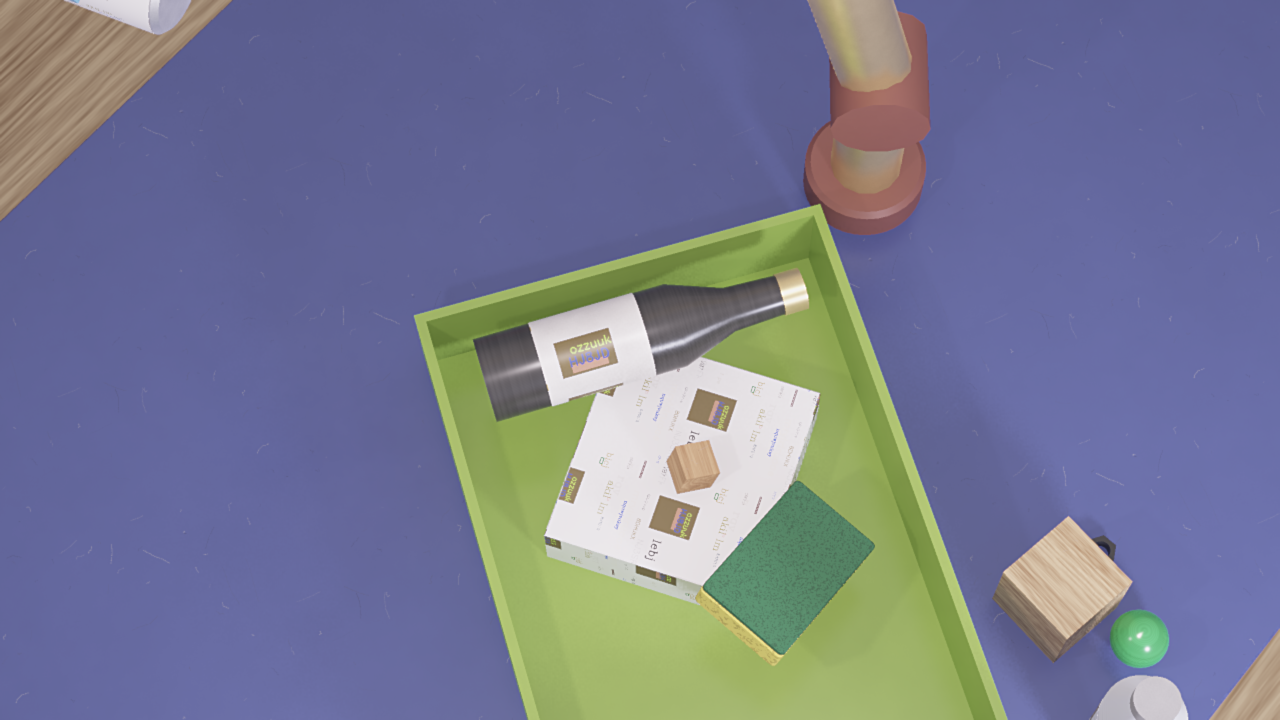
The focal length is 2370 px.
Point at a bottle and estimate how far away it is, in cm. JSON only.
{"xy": [624, 340], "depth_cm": 161.6}
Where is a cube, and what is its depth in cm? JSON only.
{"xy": [1061, 589], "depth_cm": 159.4}
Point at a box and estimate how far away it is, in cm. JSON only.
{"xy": [635, 488], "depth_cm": 163.5}
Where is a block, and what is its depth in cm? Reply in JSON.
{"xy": [693, 466], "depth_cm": 161.0}
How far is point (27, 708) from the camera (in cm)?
163.4
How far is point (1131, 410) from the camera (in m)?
1.708
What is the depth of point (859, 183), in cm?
172.5
